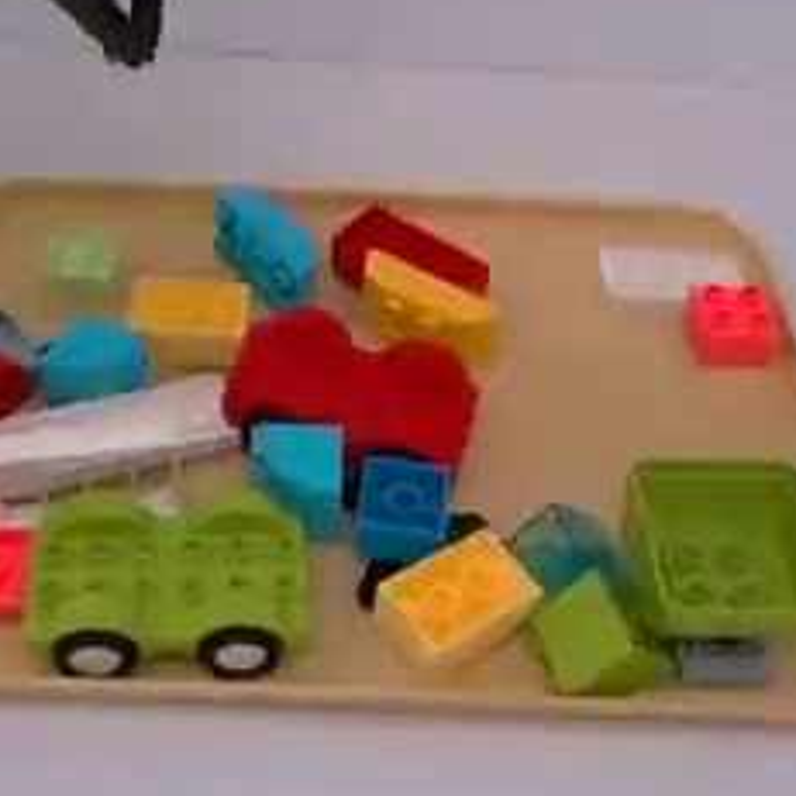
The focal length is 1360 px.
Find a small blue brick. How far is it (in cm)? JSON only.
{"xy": [401, 518], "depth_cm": 48.4}
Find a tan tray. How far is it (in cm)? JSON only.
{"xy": [594, 384], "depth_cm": 57.1}
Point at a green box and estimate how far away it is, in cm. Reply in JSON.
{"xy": [725, 539], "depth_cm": 47.7}
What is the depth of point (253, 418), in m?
0.521
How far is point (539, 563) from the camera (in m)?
0.481
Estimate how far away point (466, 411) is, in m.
0.527
